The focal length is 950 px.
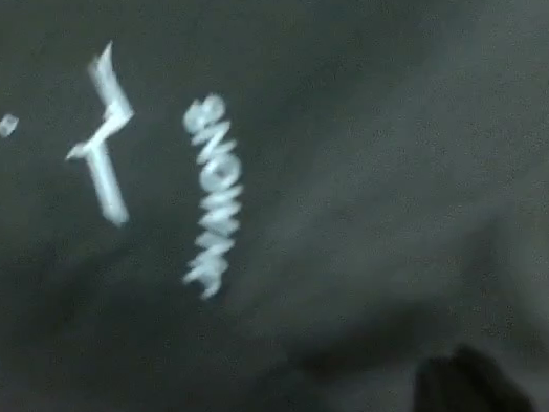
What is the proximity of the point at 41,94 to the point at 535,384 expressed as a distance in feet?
0.497

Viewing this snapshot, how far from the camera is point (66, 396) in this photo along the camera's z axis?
0.261m

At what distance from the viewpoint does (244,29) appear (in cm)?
24.5

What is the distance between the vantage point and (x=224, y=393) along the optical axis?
0.851 ft

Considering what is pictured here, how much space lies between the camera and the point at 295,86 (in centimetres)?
24.6

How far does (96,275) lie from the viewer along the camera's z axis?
257mm

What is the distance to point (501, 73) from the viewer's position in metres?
0.247

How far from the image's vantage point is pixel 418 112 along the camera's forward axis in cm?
24.7

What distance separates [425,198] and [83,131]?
0.301 ft

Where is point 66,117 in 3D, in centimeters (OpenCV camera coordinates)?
(-5.6, -2.4, 25.0)

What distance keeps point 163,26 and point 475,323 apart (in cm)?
11.3

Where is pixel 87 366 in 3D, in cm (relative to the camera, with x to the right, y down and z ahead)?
(-5.2, 4.4, 26.0)

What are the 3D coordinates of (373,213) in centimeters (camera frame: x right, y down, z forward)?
(2.6, 0.2, 25.0)

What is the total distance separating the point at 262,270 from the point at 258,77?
51mm

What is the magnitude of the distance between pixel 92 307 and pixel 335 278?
67mm

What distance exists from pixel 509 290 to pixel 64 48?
0.436 feet

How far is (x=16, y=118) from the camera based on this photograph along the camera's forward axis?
9.91 inches

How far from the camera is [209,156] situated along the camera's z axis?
250mm
